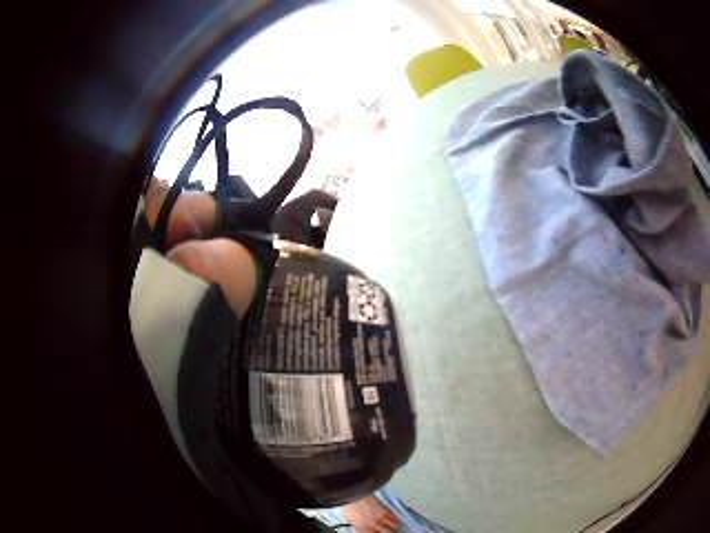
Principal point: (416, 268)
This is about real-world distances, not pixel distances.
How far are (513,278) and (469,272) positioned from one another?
0.040 m

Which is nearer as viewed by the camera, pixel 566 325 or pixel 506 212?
pixel 566 325

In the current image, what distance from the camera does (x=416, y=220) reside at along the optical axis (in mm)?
204

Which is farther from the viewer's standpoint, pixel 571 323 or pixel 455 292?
pixel 455 292

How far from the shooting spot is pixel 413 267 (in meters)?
0.187

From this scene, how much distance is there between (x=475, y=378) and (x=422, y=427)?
0.075 m

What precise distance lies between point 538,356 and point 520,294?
48 millimetres

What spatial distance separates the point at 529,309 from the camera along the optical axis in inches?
4.39

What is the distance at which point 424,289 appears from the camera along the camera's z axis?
17.1 centimetres

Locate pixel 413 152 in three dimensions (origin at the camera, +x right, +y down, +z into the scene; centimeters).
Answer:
(-0.4, -18.8, 25.5)

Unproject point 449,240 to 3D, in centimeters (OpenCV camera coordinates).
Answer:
(3.2, -2.7, 17.2)

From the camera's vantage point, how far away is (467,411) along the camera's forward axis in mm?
114

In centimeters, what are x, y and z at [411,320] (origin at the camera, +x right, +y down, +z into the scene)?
(-0.4, 5.0, 17.0)

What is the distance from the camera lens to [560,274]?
0.102 meters

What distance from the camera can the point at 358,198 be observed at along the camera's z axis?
302 millimetres

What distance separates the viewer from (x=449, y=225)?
0.177 m

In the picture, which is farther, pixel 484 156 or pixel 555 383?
pixel 484 156

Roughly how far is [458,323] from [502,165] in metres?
0.151

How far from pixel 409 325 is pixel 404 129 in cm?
37.4

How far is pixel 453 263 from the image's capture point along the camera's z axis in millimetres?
163

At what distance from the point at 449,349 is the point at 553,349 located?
8.3cm
